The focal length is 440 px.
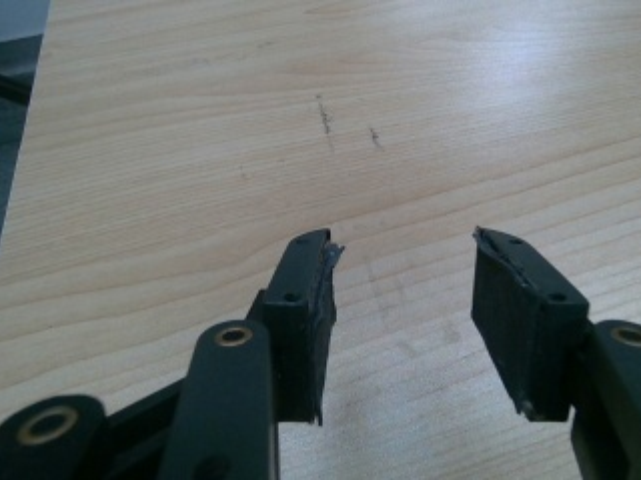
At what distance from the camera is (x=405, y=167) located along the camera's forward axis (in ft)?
0.64

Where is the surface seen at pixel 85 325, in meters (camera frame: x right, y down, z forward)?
(-0.088, 0.032, 0.171)

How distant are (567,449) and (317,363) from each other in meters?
0.10

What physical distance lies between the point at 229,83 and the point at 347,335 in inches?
6.22

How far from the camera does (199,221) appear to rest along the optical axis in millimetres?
191

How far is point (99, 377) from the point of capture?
0.16 m

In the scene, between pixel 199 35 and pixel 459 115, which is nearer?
pixel 459 115

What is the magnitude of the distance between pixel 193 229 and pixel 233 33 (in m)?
0.14

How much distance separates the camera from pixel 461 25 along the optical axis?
24.7 cm

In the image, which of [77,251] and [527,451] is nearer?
[527,451]

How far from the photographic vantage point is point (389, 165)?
0.20 metres

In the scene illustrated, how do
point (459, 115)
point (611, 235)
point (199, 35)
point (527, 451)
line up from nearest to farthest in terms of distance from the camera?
point (527, 451)
point (611, 235)
point (459, 115)
point (199, 35)

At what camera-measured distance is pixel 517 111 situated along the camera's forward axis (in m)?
0.20

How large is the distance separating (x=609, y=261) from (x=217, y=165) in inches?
6.77

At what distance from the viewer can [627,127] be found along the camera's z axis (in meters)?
0.19

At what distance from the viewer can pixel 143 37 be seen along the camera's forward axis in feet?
0.90

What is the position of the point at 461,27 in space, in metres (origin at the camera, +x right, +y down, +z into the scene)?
(0.082, -0.124, 0.246)

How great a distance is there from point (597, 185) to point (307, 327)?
0.16 m

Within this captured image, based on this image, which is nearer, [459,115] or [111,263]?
[111,263]

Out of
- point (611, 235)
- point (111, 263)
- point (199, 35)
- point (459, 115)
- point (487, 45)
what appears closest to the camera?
point (611, 235)

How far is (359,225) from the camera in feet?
0.59

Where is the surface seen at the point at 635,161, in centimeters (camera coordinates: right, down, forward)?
(14.0, -3.5, 18.0)

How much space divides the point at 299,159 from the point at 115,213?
85mm
